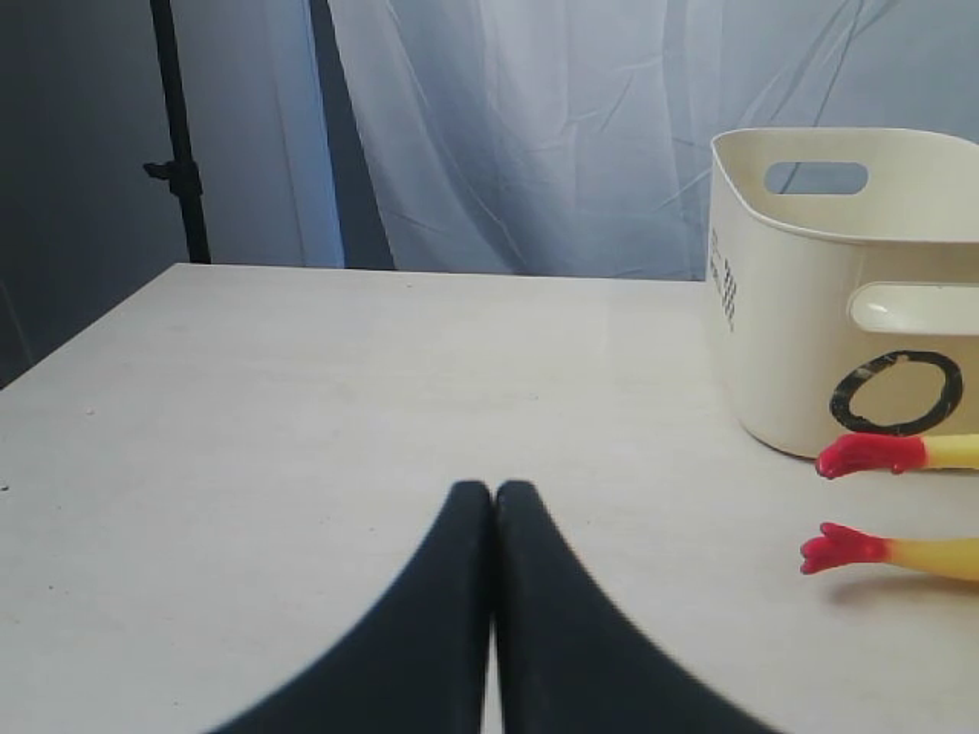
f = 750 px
left or right from the jaws to the yellow rubber chicken @ [858, 451]: right
the yellow rubber chicken @ [858, 451] forward separation from the jaw tips along the approach axis: 6.7in
